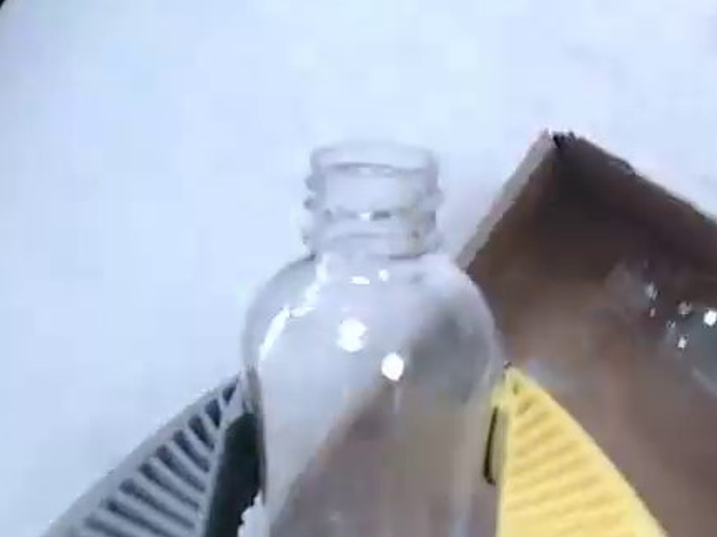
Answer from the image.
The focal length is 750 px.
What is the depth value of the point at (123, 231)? 30.4cm
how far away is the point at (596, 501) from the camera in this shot 9.8cm
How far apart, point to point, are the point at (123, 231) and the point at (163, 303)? 3.5cm
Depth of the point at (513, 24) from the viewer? 26.8cm
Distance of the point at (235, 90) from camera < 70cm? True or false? true
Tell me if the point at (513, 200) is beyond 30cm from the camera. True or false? false
